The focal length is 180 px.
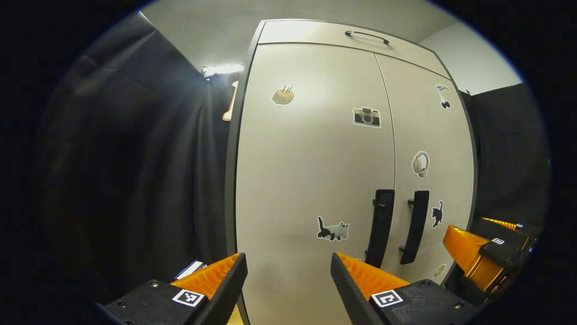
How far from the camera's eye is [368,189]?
0.806 ft

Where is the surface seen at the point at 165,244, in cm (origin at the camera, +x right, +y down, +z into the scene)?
(-56.8, 40.6, 56.5)

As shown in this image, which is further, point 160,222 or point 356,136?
point 160,222

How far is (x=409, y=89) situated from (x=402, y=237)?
1.083 feet

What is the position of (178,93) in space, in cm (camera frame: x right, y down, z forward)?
(-62.5, -46.6, 78.8)

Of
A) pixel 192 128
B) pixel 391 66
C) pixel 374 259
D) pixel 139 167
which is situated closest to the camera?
pixel 374 259

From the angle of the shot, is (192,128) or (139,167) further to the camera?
(192,128)

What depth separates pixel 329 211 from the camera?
0.244 metres

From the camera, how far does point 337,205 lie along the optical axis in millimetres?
245

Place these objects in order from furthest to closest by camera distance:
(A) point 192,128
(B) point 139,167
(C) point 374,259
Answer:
(A) point 192,128
(B) point 139,167
(C) point 374,259

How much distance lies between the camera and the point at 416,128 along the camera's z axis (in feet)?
0.851

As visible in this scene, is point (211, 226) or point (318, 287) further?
point (211, 226)

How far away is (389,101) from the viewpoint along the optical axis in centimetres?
26.4

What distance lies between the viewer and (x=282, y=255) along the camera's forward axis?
0.238 meters

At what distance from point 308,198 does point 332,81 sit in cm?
22.9

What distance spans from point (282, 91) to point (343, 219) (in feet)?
0.823

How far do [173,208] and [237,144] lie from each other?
644mm

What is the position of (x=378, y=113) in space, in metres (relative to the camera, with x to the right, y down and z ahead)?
(0.152, -0.097, 0.259)

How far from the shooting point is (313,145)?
10.06 inches

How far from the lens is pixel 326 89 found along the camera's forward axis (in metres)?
0.268

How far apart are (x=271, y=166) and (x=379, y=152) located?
173mm

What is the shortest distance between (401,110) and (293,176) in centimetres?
24.3

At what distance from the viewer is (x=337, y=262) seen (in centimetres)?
12.2
